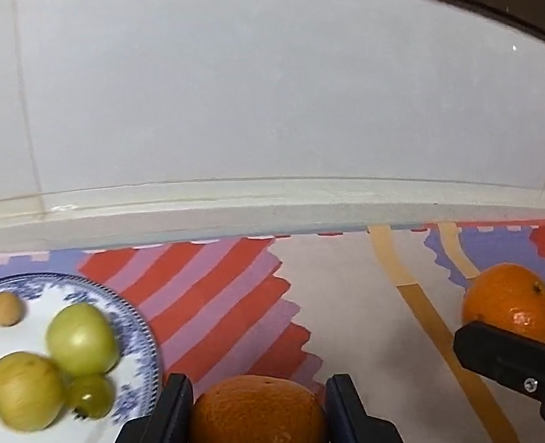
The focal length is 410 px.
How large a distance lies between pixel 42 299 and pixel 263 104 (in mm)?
239

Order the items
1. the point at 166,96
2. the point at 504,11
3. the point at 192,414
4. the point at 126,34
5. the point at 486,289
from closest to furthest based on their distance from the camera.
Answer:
1. the point at 192,414
2. the point at 486,289
3. the point at 126,34
4. the point at 166,96
5. the point at 504,11

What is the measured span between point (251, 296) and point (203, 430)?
23.1 centimetres

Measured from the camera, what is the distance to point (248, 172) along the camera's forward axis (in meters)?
0.364

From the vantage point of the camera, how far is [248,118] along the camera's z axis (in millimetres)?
336

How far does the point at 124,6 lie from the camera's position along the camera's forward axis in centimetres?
26.0

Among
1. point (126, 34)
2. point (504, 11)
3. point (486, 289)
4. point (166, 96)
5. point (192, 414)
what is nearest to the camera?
point (192, 414)

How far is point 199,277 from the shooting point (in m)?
0.334

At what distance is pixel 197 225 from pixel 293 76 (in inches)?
6.06

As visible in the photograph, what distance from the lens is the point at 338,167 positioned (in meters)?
0.382

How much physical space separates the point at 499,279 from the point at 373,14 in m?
0.256

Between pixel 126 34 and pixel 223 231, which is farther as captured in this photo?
pixel 223 231

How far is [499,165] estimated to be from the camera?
42.4cm

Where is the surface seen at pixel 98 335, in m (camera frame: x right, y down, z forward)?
(-0.105, 0.066, 0.223)

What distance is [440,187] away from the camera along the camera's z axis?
419 millimetres

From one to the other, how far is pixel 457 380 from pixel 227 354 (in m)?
0.172

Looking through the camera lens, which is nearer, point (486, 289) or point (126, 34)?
point (486, 289)

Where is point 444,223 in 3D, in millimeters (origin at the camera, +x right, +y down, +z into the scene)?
(190, -3, 425)

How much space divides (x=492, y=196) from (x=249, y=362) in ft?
1.161

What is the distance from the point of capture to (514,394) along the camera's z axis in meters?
0.254

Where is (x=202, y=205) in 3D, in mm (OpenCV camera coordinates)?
(-61, -15, 357)

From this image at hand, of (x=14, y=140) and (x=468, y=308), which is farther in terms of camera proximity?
(x=14, y=140)

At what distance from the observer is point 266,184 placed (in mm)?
373
